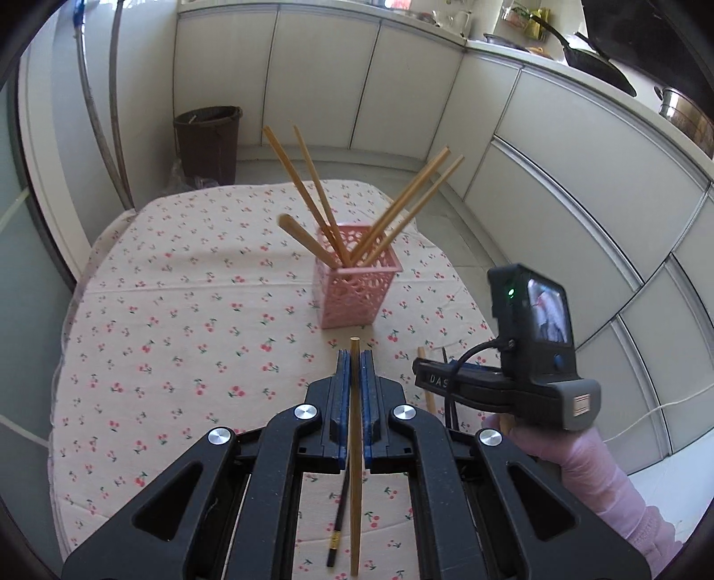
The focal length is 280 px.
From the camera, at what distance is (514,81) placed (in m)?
0.635

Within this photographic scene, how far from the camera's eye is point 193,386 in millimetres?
243

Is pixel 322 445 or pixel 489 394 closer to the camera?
pixel 322 445

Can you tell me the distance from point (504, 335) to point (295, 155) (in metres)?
1.236

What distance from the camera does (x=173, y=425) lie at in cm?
20.9

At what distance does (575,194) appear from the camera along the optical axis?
0.549 metres

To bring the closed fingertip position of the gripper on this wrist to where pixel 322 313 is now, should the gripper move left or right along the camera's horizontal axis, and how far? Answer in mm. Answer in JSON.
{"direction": "left", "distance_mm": 38}

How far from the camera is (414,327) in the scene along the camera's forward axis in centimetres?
35.8

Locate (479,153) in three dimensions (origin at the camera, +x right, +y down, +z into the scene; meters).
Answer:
(0.482, -0.541, 0.910)

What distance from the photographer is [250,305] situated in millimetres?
326

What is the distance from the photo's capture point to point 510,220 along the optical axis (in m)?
0.821

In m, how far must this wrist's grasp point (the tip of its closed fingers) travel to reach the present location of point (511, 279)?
0.118

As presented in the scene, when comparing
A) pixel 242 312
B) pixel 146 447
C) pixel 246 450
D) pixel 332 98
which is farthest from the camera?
pixel 332 98

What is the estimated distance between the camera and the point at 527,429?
0.126 m

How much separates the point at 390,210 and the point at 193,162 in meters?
0.852

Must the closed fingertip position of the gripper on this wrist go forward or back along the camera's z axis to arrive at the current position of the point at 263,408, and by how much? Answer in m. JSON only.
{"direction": "forward", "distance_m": 0.119}

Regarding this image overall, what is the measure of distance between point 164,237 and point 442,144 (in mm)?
1217

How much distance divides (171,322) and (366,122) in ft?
3.785

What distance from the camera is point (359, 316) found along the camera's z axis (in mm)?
326

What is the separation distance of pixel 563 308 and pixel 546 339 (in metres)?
0.054

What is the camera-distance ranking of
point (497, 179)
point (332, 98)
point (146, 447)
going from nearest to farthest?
point (146, 447), point (497, 179), point (332, 98)

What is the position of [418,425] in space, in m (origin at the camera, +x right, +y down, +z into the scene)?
(0.018, 0.039, 0.072)

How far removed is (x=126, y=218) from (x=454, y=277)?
640 millimetres

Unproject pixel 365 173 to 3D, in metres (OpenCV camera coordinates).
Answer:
(0.039, -0.554, 1.213)

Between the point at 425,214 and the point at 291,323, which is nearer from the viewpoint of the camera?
the point at 291,323

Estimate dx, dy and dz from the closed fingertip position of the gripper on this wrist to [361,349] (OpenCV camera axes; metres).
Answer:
(0.006, 0.033, 0.189)

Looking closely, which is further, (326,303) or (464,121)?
(464,121)
